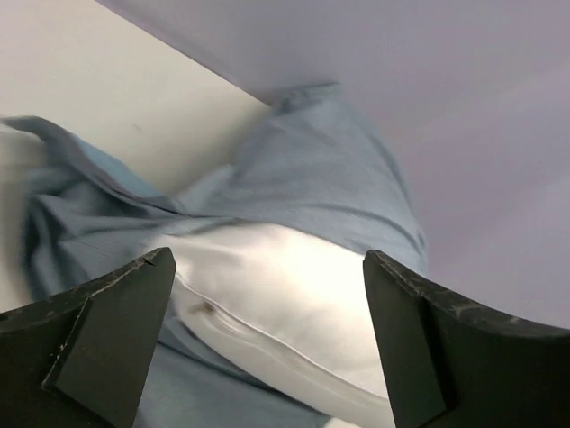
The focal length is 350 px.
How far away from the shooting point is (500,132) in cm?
77.6

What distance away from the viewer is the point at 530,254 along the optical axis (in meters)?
0.712

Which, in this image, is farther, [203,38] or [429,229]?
[429,229]

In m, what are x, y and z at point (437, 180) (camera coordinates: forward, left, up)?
(0.839, -0.364, 0.081)

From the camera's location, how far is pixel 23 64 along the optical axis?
37.4cm

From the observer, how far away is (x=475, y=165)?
0.794 meters

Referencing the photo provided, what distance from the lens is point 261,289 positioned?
27.1 centimetres

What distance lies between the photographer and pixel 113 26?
48.8cm

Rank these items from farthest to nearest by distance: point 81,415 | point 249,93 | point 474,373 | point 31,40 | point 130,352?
point 249,93 > point 31,40 > point 130,352 > point 81,415 > point 474,373

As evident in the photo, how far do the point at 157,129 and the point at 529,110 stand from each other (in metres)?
0.757

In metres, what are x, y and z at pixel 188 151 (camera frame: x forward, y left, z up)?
(0.539, 0.147, 0.097)

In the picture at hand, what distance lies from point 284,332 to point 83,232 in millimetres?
186

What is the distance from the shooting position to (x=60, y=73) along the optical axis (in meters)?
0.404

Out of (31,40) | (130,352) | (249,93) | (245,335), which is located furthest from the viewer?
(249,93)

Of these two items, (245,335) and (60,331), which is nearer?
(60,331)

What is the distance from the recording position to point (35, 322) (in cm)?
7.1

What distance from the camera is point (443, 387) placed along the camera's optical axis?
7.7cm

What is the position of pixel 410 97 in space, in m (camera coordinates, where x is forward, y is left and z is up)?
(0.778, -0.279, 0.259)

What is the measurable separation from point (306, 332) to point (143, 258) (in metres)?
0.177

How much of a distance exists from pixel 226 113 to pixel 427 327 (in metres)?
0.613

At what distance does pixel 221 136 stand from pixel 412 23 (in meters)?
0.366

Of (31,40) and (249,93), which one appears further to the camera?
(249,93)

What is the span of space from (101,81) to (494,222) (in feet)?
2.559
